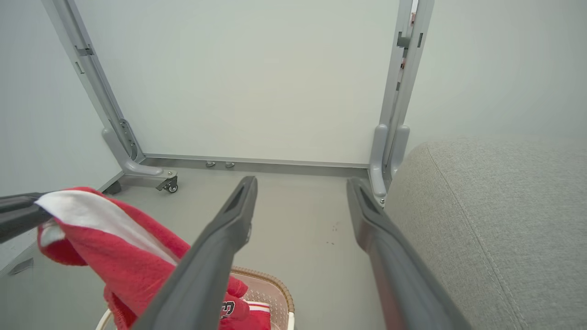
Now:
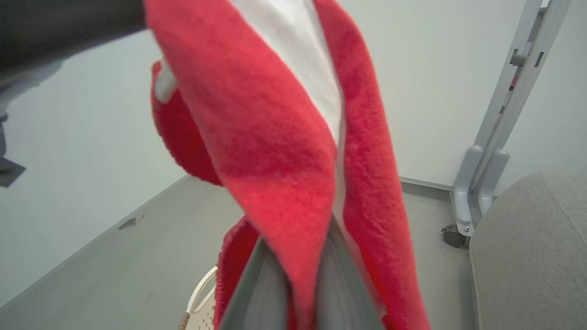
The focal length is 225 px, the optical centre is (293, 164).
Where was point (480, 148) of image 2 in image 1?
[385, 126]
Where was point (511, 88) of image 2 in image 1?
[402, 66]
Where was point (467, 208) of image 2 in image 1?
[381, 182]
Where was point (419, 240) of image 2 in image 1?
[345, 219]
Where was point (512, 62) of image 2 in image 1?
[398, 44]
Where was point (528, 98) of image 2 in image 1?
[416, 76]
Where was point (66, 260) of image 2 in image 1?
out of view
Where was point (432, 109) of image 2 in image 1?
[339, 94]
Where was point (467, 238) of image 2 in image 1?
[382, 209]
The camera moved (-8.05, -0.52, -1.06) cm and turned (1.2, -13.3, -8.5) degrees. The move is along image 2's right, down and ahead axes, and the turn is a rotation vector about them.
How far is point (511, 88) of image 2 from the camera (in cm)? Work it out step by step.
Same point in image 1: (402, 66)
Lens distortion: too large to triangulate
Depth ≈ 54.8 cm
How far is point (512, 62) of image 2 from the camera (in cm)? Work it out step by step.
Same point in image 1: (398, 44)
Lens distortion: too large to triangulate
Depth ≈ 52.3 cm
